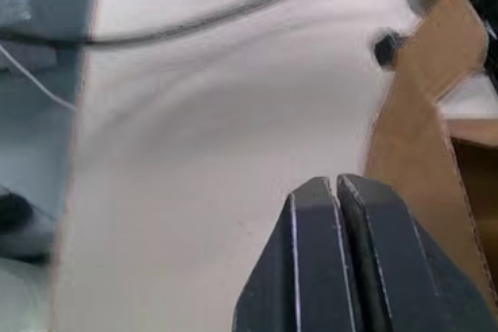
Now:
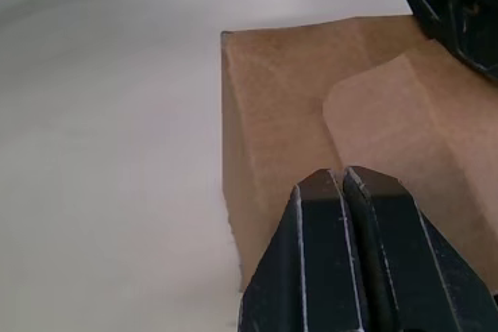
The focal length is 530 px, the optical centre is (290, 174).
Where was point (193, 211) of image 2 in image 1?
hidden
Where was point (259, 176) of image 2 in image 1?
hidden
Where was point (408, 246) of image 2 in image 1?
on the gripper
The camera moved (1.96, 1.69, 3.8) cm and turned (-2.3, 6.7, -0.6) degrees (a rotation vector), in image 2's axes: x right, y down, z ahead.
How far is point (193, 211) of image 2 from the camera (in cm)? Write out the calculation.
Match in image 1: hidden, so can't triangulate
Depth by eye ≈ 15.6 cm
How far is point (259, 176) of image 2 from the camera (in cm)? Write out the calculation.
Match in image 1: hidden, so can't triangulate
Depth by eye ≈ 11.0 cm
